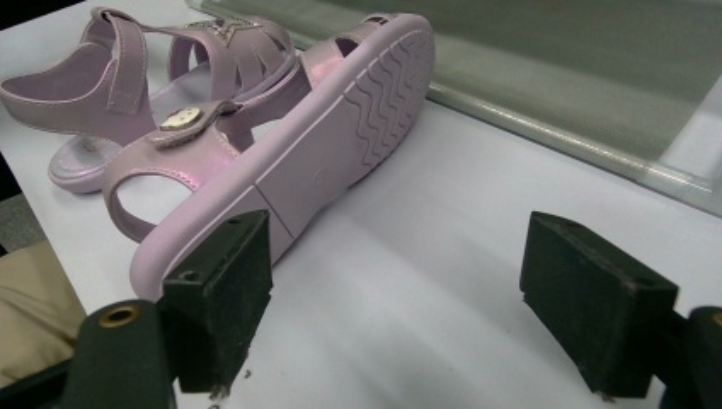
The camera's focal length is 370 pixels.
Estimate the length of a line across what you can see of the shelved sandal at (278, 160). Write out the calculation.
True size ≈ 15.8 cm
Endpoints: (128, 235), (425, 87)
Size in the image = sqrt((425 - 128)^2 + (235 - 87)^2) = 332 px
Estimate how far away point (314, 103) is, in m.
0.14
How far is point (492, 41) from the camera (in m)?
0.27
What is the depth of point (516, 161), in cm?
19.0
